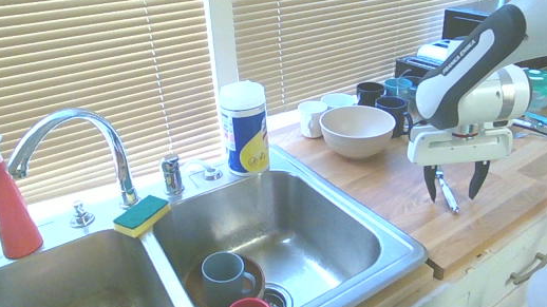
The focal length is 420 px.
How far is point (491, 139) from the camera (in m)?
0.819
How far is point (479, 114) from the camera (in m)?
0.663
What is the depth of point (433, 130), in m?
0.813
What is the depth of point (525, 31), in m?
0.508
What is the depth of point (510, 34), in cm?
51.7
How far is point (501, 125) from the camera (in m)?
0.788
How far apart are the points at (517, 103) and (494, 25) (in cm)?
18.9
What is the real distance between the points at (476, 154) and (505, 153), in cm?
5.6
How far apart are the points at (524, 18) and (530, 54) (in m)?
0.048
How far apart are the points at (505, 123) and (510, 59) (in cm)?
29.5
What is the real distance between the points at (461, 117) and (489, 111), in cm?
4.4
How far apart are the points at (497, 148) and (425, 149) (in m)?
0.144
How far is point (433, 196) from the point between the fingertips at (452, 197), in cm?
4.9
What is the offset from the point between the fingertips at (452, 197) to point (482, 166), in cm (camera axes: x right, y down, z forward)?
4.1, -7.2, -4.1
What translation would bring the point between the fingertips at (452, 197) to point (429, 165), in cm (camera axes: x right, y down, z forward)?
-6.7, -7.5, -4.5
